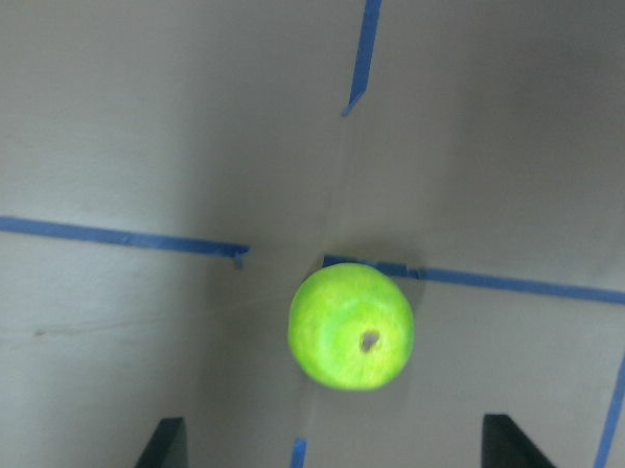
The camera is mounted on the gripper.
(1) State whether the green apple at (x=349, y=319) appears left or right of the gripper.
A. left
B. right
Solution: B. right
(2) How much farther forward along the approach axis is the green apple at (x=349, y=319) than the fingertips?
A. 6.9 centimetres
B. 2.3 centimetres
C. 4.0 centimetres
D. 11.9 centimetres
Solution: D. 11.9 centimetres
